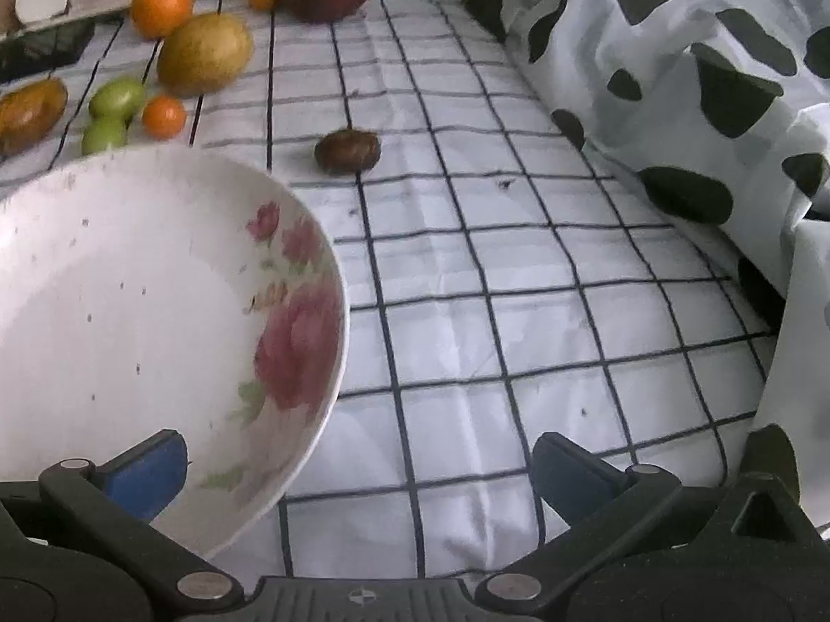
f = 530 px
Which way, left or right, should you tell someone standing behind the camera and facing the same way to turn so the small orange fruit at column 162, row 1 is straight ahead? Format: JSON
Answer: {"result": "left"}
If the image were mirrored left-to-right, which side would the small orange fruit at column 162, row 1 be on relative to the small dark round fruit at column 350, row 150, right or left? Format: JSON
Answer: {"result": "right"}
